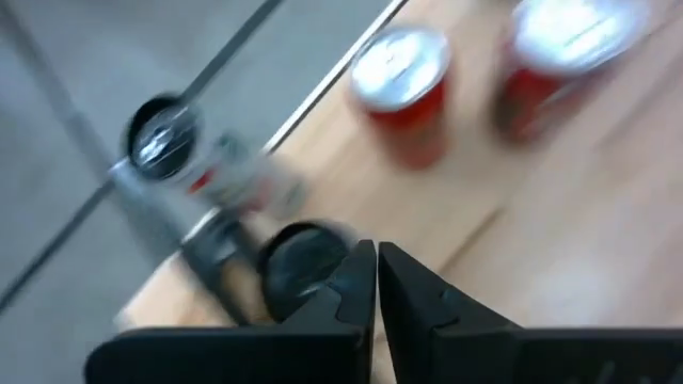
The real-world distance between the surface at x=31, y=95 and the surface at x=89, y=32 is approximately 0.5 meters.
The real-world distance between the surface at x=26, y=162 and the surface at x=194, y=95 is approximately 1.1 meters.
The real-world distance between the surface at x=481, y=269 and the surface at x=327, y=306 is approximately 0.3 meters.
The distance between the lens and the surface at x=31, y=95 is 1.9 meters.
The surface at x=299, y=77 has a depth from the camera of 1.4 meters.
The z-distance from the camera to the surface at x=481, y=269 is 0.3 meters.
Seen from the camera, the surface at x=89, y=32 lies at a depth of 1.9 meters.
